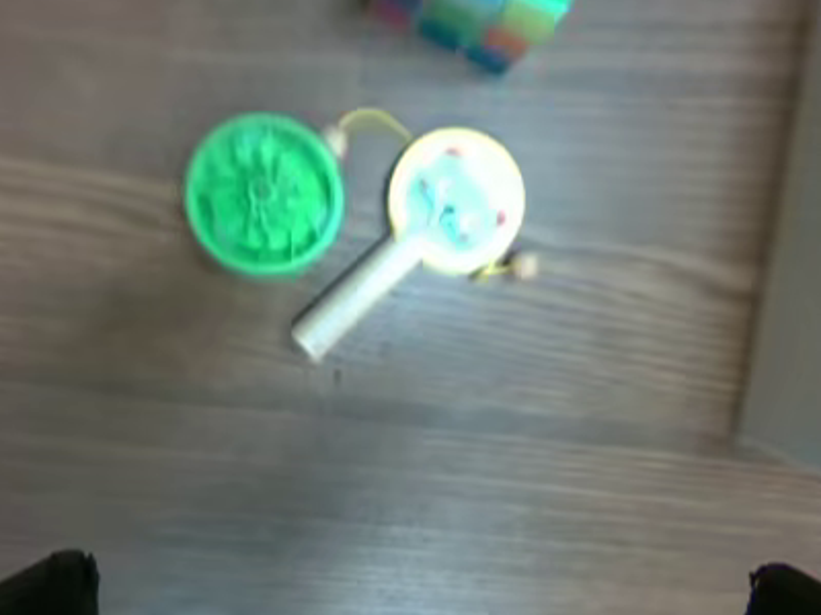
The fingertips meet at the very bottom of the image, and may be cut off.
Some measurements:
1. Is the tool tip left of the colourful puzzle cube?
Yes
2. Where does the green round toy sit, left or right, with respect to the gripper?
Left
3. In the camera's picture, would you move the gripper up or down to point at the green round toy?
Up
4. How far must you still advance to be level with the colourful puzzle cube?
Around 0.159 meters
